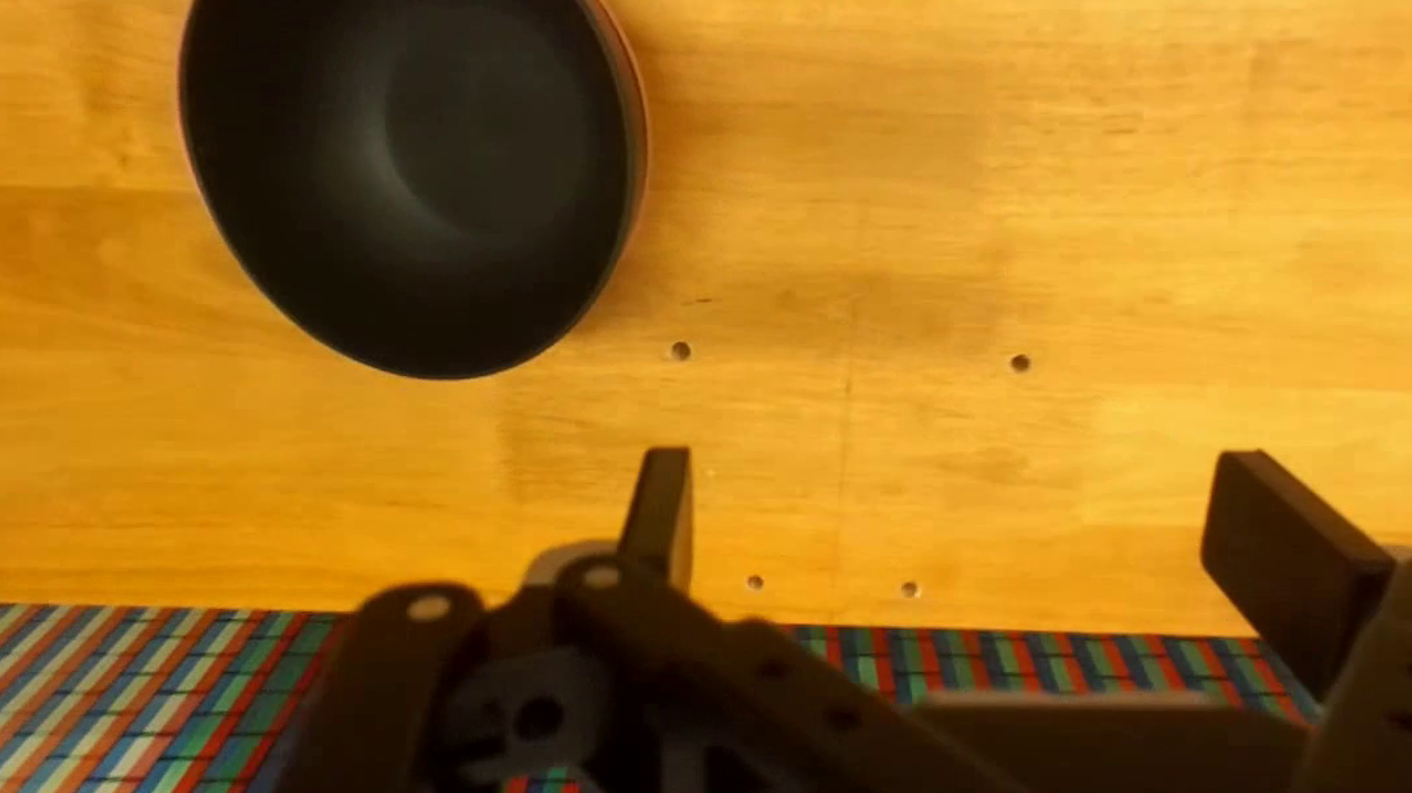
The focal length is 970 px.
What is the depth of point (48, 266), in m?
0.433
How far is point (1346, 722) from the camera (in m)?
0.083
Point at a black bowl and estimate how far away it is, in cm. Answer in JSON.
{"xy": [424, 153], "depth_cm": 41.1}
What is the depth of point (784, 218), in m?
0.421
